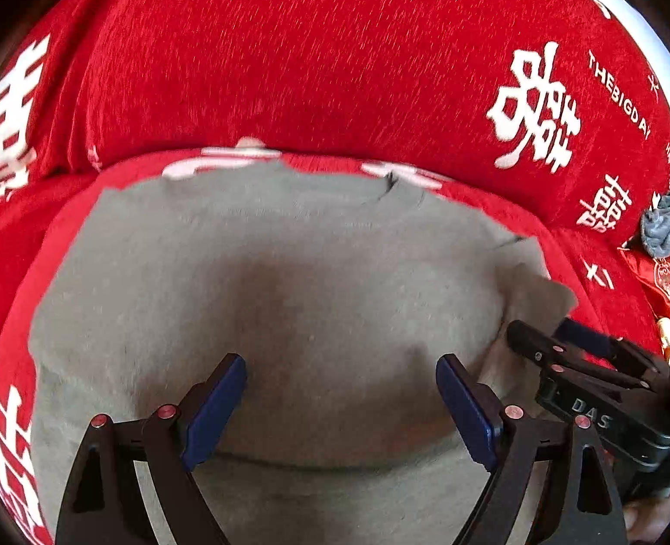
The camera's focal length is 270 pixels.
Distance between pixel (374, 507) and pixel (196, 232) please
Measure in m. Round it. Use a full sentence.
In the real scene, pixel (374, 507) and pixel (196, 232) are separated by 0.20 metres, point to point.
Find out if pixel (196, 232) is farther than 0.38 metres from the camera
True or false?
False
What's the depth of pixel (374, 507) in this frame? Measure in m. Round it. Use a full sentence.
Pixel (374, 507) lies at roughly 0.09 metres from the camera.
